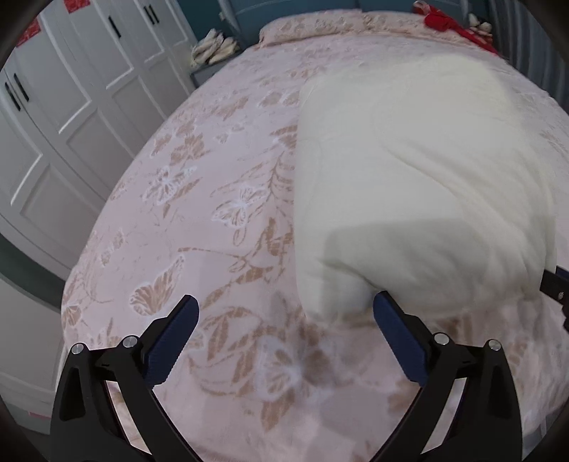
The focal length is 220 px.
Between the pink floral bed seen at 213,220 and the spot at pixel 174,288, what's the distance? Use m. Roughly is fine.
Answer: 0.09 metres
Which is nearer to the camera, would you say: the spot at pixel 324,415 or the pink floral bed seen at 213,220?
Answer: the spot at pixel 324,415
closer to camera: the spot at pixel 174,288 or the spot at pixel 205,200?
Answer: the spot at pixel 174,288
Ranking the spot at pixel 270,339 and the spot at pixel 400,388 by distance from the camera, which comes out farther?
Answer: the spot at pixel 270,339
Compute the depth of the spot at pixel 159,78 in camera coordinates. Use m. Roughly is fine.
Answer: 1.07 metres
